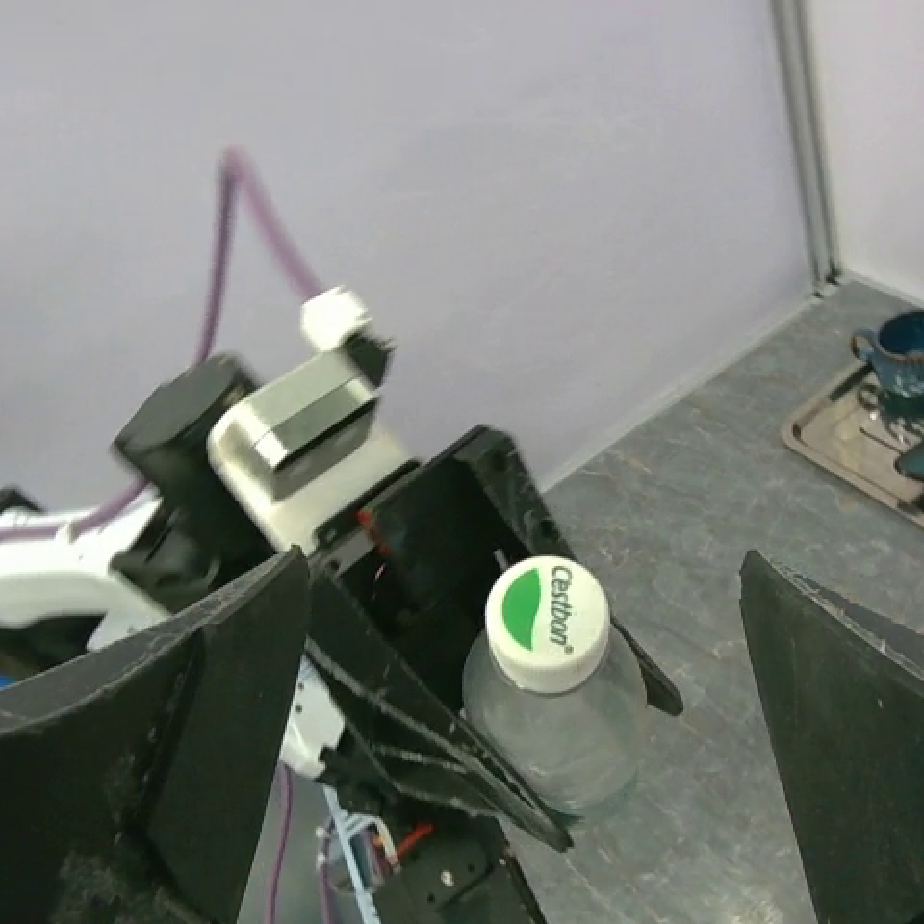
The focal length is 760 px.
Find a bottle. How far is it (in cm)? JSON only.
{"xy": [553, 692], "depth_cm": 20.0}
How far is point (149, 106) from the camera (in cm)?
60.2
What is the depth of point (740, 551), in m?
0.745
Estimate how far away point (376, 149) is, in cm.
69.7
